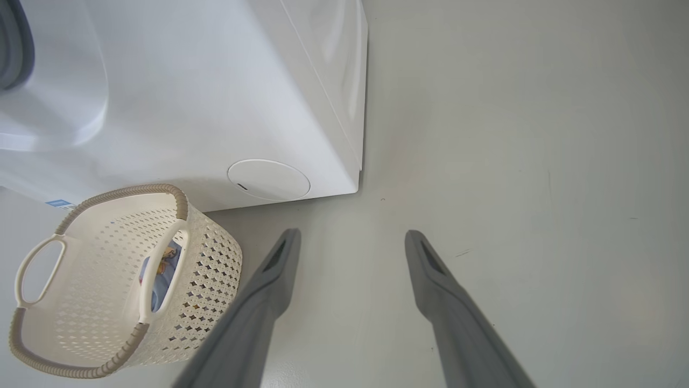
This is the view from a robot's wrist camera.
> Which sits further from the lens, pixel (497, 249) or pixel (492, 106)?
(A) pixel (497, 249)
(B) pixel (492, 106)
B
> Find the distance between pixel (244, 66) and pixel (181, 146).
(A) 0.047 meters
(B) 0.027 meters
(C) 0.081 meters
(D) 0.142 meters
D
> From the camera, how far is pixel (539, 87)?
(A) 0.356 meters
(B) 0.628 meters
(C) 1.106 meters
A
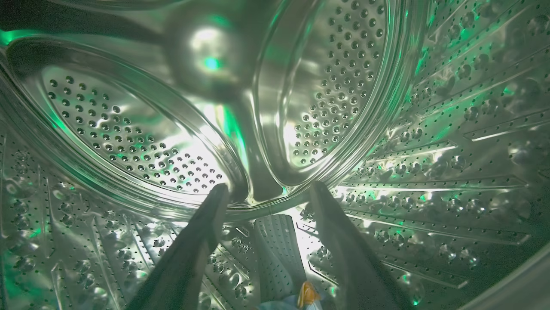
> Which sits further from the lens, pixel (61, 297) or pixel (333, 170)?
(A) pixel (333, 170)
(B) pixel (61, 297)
A
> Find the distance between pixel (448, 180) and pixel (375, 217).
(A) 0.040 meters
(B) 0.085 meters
B
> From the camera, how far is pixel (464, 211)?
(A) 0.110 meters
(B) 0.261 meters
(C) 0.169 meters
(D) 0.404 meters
C
